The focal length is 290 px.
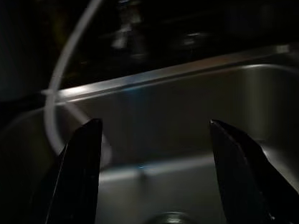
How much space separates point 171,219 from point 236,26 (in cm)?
36.1

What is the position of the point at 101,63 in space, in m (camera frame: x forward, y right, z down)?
(0.597, -0.101, -0.102)

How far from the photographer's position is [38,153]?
549 millimetres

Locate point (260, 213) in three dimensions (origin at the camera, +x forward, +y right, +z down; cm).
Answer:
(7.3, 2.6, 2.4)

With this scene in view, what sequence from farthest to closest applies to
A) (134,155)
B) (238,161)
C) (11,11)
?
1. (134,155)
2. (11,11)
3. (238,161)

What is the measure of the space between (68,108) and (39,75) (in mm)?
84

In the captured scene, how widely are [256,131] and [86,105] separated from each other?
31.6 centimetres

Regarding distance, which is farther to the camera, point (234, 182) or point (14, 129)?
point (14, 129)

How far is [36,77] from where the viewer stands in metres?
0.535

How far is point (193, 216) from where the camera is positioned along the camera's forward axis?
50.5 centimetres

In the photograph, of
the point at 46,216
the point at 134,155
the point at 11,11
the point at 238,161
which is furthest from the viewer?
the point at 134,155

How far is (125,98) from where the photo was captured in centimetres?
53.6

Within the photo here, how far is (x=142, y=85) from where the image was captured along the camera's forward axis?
20.77 inches

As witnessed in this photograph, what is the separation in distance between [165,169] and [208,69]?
0.670ft

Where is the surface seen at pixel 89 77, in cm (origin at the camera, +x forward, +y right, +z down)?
(56.7, -11.9, -6.8)

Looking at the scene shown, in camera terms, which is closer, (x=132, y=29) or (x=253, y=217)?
(x=253, y=217)

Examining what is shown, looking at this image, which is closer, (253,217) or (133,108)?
(253,217)

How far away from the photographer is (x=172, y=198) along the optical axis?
0.534 m

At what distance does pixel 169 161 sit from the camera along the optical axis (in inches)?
22.78

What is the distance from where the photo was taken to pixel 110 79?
1.779 feet

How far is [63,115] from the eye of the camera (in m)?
0.541

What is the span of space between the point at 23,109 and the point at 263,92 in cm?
43.7

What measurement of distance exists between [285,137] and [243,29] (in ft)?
0.653
